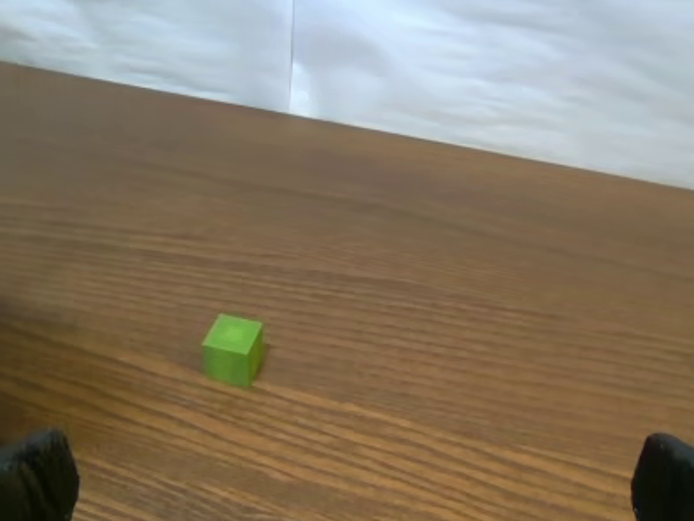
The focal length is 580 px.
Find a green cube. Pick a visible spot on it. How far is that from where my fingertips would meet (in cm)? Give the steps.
Where the fingertips would meet: pixel (352, 463), depth ≈ 9.9 cm
Green cube: pixel (233, 349), depth ≈ 31.5 cm
Ahead = object depth − fingertip depth = 31.5 − 9.9 = 21.6 cm
Right of the fingertips ≈ -6.4 cm
Down from the fingertips ≈ 0.4 cm
Total distance = √(ahead² + right² + down²) = √(21.6² + (-6.4)² + 0.4²) = 22.5 cm
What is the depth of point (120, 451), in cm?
28.2
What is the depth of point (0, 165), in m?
0.497
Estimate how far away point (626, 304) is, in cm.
42.7
